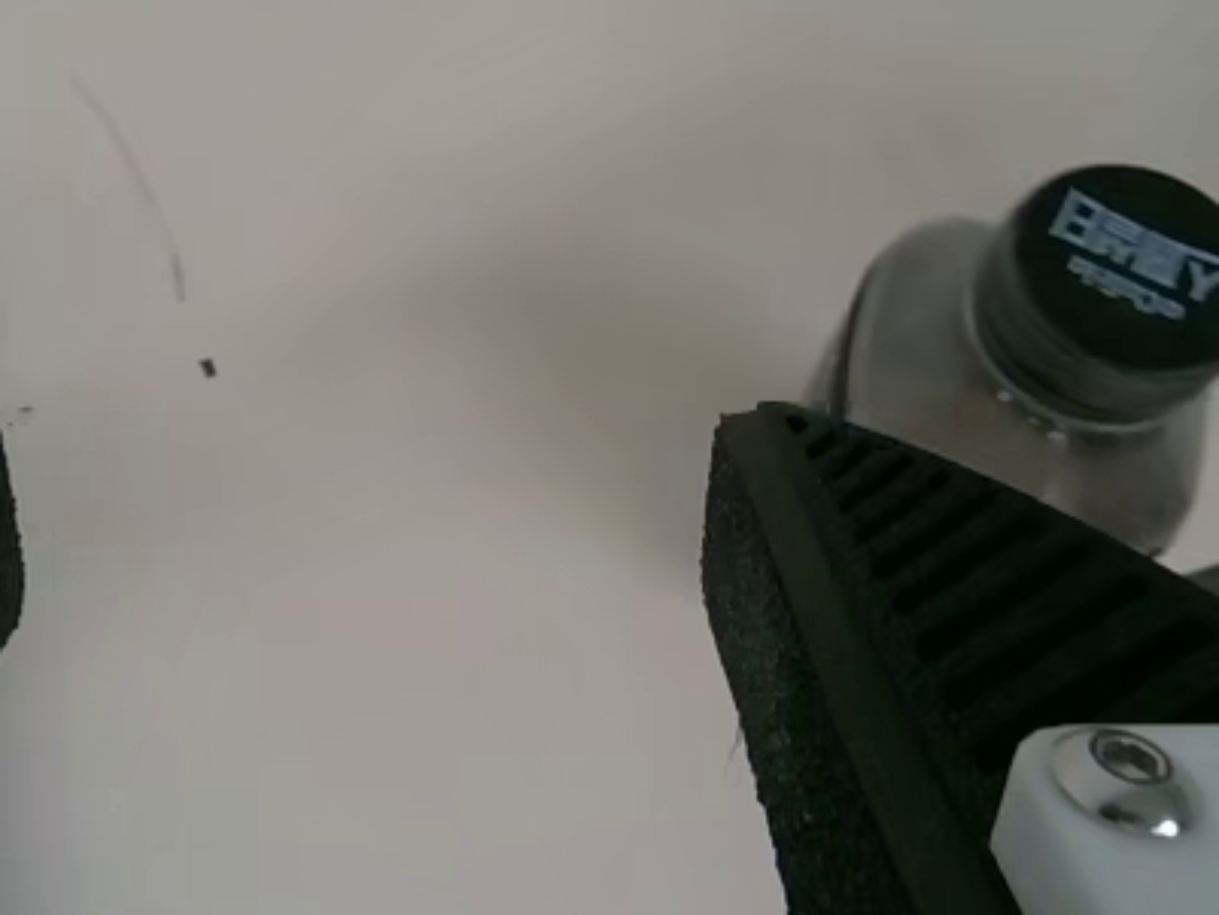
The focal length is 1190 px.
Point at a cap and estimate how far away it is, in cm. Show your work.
Location: (1120, 290)
Endpoints: (1017, 391), (1208, 200)
Size in the image = sqrt((1208 - 1017)**2 + (391 - 200)**2) = 270 px
Actual size ~ 4.2 cm
Distance from the camera = focal length * actual size / size in the image = 1190 * 4.2 / 270 = 18.5 cm
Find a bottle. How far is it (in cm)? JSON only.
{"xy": [1044, 351], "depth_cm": 18.3}
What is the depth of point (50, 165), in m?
0.406
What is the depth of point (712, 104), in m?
0.399
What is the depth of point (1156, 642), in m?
0.082
